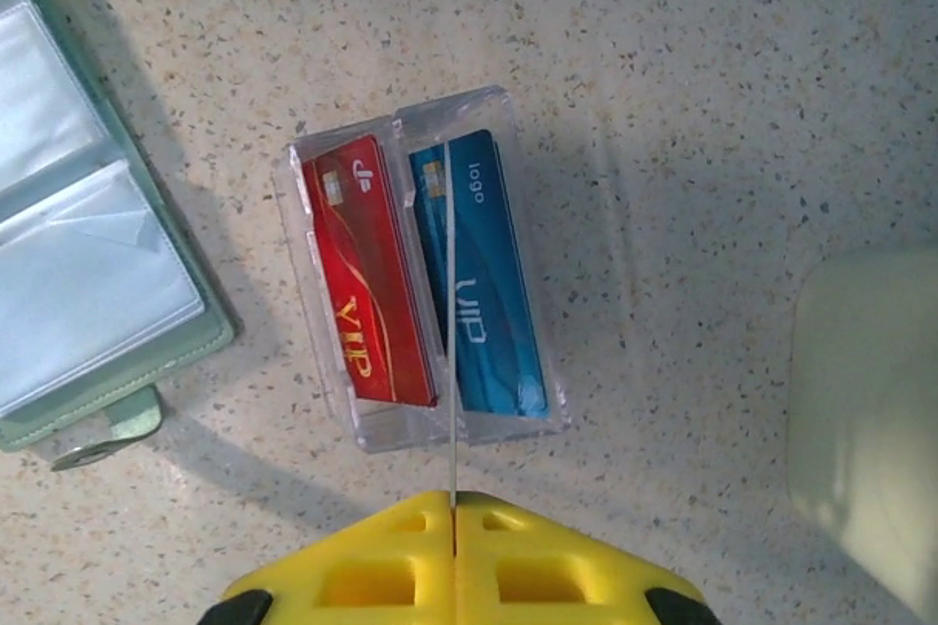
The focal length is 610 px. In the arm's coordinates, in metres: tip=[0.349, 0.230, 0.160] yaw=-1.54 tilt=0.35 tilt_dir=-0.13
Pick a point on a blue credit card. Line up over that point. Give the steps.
Blue credit card: at (500, 377)
Spot straight below the gripper: (436, 376)
Error right in the picture ≈ 0.020 m
Error up in the picture ≈ -0.001 m
Picture right, in the arm's axes = (cos(yaw), sin(yaw)) = (cos(-1.54), sin(-1.54)) = (0.031, -1.000)
Picture up, in the arm's axes = (-sin(yaw), cos(yaw)) = (1.000, 0.031)
Move = error right × picture right + error up × picture up = 0.020 × (0.031, -1.000) + (-0.001) × (1.000, 0.031) = (0.000, -0.020) m
New position = tip + move = (0.349, 0.230) + (0.000, -0.020) = (0.349, 0.210) m
Length of the move = √(0.000² + (-0.020)²) = 0.02000 m
Lined up already (within 0.02 m)? 0.02000 ≥ 0.02, so no
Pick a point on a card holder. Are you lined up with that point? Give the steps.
Card holder: at (76, 281)
Spot straight below the gripper: (436, 376)
Error right in the picture ≈ -0.133 m
Error up in the picture ≈ 0.028 m
Picture right, in the arm's axes = (cos(yaw), sin(yaw)) = (cos(-1.54), sin(-1.54)) = (0.031, -1.000)
Picture up, in the arm's axes = (-sin(yaw), cos(yaw)) = (1.000, 0.031)
Move = error right × picture right + error up × picture up = -0.133 × (0.031, -1.000) + 0.028 × (1.000, 0.031) = (0.024, 0.134) m
New position = tip + move = (0.349, 0.230) + (0.024, 0.134) = (0.373, 0.364) m
Length of the move = √(0.024² + 0.134²) = 0.136 m
Lined up (within 0.02 m)? 0.136 ≥ 0.02, so no
